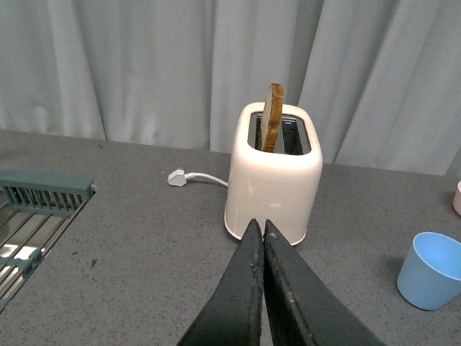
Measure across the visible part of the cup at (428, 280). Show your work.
Real size ≈ 10.1 cm
Edge pixels: (428, 232), (428, 309)
Size in pixels = 309 − 232 = 77 px
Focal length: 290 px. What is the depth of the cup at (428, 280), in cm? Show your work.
Depth = focal length × real size / size in pixels = 290 × 10.1 / 77 = 38.0 cm
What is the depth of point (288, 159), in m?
0.378
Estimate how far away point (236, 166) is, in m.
0.401
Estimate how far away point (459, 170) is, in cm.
68.9
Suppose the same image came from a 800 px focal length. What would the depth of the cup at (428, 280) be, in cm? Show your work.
Depth = focal length × real size / size in pixels = 800 × 10.1 / 77 = 104.9 cm
